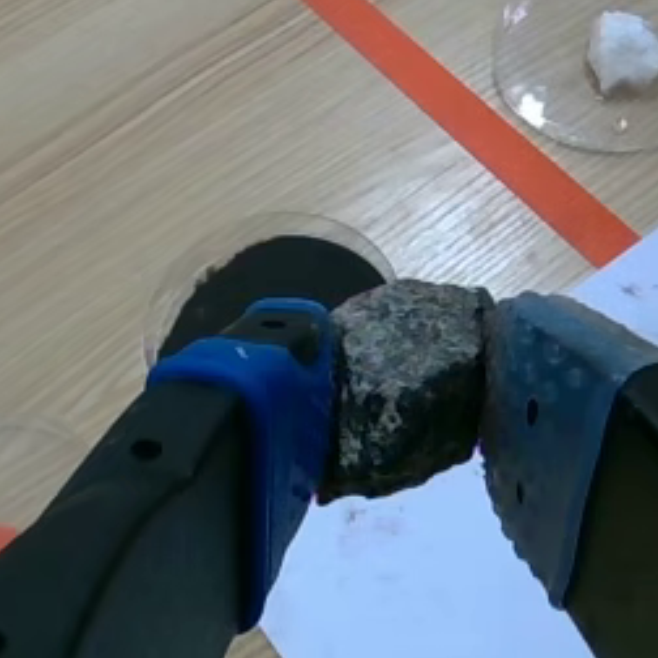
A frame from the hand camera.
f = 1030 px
the grey speckled mineral at pixel (400, 364) major axis length - 2.9cm
the grey speckled mineral at pixel (400, 364)/the black powder dish at pixel (259, 262) closer to camera - The grey speckled mineral
